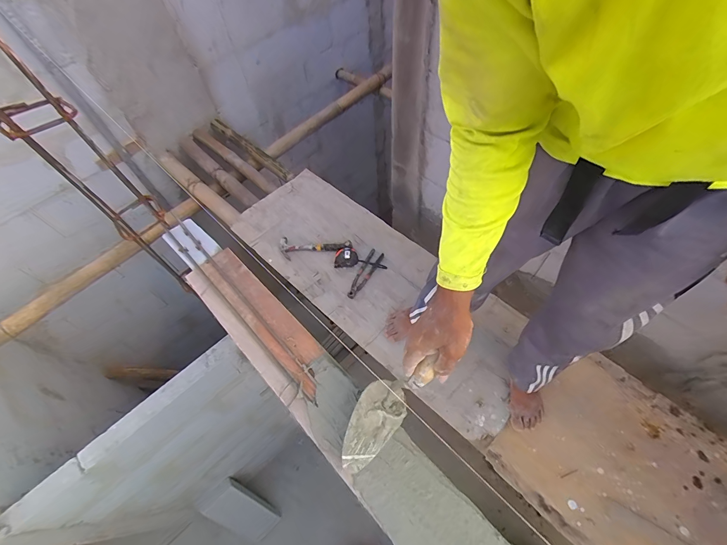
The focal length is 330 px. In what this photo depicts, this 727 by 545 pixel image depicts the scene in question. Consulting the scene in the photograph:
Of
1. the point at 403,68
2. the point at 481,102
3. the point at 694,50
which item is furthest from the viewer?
the point at 403,68

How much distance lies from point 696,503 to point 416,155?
50.14 inches

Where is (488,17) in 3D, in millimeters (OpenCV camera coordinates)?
(77, -157, 204)

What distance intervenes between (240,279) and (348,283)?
1.849 feet

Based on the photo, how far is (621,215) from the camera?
0.46 m

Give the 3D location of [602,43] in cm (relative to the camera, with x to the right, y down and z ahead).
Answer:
(13.3, -12.7, 18.3)

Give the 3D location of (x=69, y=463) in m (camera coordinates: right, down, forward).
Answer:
(-0.972, 0.632, 1.092)

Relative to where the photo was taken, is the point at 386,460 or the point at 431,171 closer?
the point at 386,460

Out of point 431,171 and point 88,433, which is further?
point 88,433

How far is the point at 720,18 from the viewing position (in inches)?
5.87

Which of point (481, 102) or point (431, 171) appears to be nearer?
point (481, 102)

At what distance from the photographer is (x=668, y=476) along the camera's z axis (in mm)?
856

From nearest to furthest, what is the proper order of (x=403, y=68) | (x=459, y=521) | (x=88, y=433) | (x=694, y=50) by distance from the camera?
(x=694, y=50)
(x=459, y=521)
(x=403, y=68)
(x=88, y=433)

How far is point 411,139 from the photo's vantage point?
119.9 cm

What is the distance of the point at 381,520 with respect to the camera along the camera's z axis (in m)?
0.44

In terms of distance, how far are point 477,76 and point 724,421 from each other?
1.51m

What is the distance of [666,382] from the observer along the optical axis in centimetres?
114.6

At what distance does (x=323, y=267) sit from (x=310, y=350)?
0.66 m

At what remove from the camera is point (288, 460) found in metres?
2.52

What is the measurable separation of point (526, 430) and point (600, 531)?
252 millimetres

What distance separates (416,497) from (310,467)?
247.6cm

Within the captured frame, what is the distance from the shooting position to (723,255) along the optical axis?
43.6 centimetres

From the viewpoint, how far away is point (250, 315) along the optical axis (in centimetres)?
62.4
